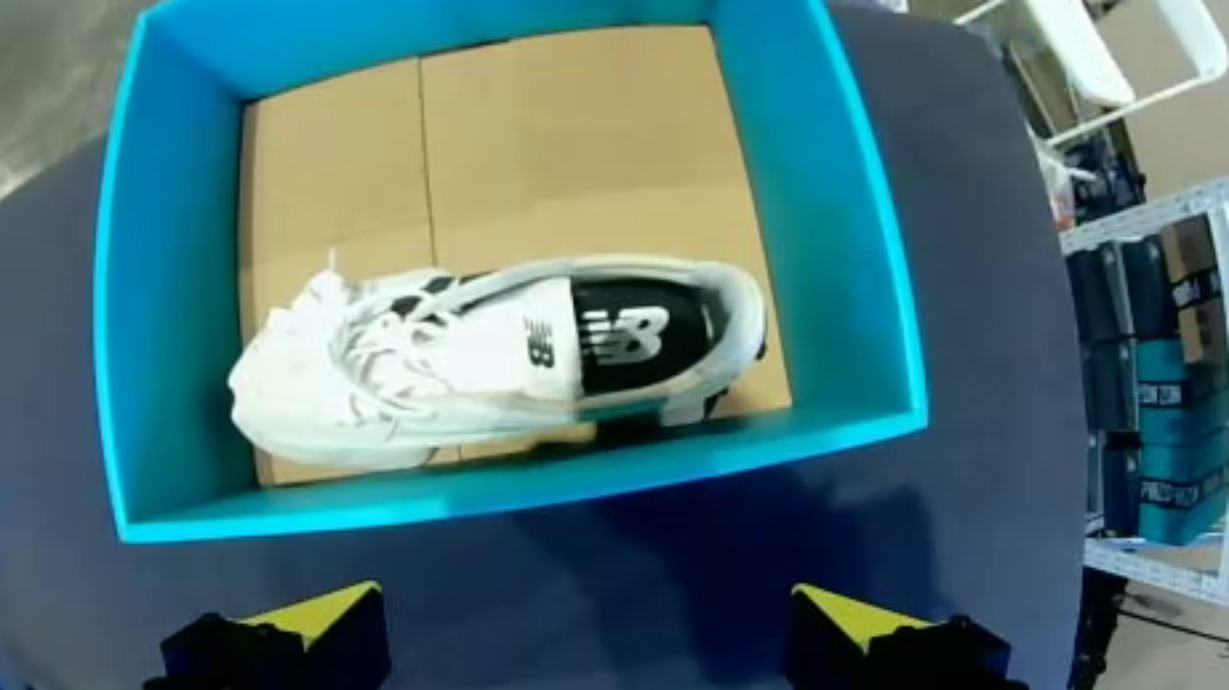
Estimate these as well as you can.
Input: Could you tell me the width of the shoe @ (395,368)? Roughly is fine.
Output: I'd say 7 cm.
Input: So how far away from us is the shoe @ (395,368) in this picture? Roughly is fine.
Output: Depth: 25 cm.
